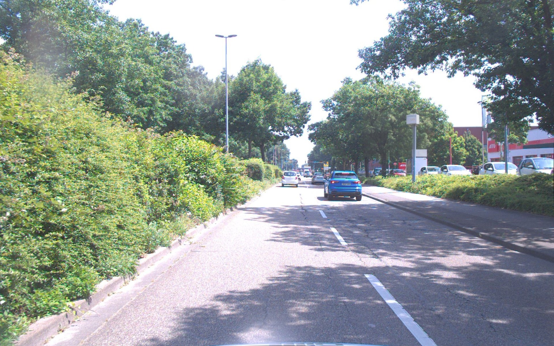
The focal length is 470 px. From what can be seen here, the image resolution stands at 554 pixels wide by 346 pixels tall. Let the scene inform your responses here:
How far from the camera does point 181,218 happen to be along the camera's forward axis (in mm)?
10928

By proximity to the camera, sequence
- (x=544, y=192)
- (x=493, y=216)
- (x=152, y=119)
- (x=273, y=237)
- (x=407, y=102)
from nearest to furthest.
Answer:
(x=273, y=237) → (x=493, y=216) → (x=544, y=192) → (x=152, y=119) → (x=407, y=102)

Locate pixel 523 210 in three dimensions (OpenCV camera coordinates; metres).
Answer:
(8.07, 1.29, 15.56)

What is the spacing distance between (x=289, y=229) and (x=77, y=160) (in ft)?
25.6

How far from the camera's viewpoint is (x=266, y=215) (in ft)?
53.6

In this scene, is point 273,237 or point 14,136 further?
point 273,237

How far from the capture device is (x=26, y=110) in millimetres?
4592

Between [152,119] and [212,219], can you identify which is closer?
[212,219]

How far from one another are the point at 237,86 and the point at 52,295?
45702 mm

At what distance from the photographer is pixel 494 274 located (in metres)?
7.24

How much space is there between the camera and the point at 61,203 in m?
4.61

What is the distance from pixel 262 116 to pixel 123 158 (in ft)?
126

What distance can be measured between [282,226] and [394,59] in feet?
22.3

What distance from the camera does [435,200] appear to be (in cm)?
2168

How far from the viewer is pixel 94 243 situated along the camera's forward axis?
18.1ft

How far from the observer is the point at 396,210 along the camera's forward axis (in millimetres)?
19095

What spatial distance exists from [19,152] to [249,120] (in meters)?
42.9

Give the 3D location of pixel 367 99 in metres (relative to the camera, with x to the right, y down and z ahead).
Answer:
(8.26, -6.52, 44.95)

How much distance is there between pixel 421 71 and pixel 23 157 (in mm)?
20330

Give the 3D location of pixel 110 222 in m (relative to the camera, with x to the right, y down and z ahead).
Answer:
(-2.17, 0.63, 5.89)

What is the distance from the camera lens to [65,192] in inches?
189

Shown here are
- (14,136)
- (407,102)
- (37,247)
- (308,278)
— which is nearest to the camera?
(37,247)

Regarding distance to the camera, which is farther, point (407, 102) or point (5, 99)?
point (407, 102)
